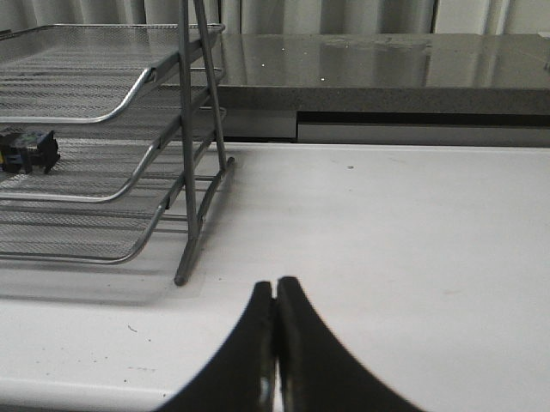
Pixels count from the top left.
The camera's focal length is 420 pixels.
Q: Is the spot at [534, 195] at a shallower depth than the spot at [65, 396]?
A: No
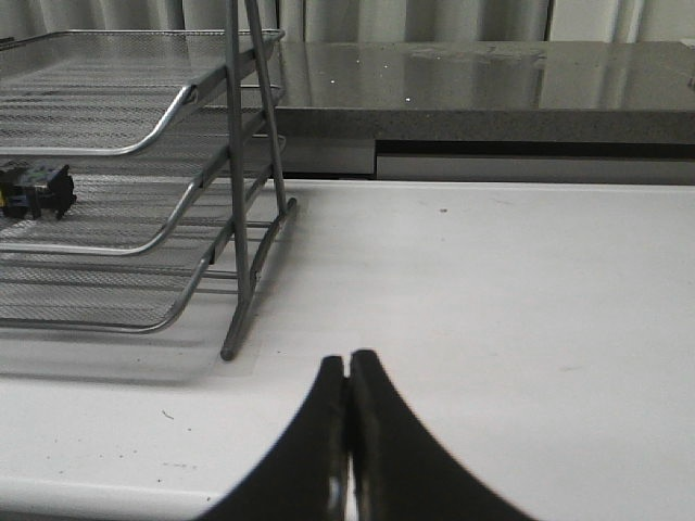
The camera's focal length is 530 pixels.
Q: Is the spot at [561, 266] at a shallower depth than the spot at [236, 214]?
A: No
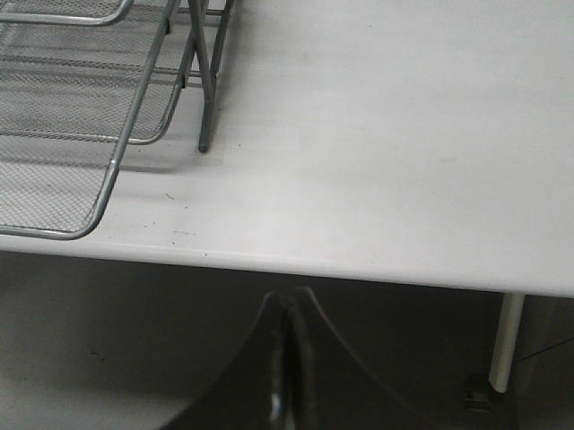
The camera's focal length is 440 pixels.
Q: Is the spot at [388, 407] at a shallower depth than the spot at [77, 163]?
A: Yes
